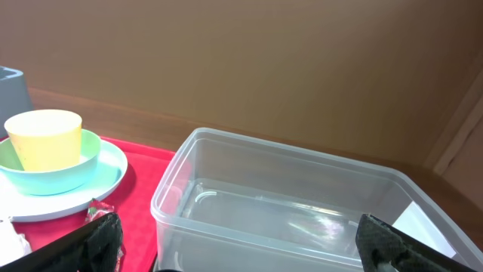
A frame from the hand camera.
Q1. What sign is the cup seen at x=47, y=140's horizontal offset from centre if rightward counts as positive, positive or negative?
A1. negative

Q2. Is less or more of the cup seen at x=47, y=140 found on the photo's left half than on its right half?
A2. more

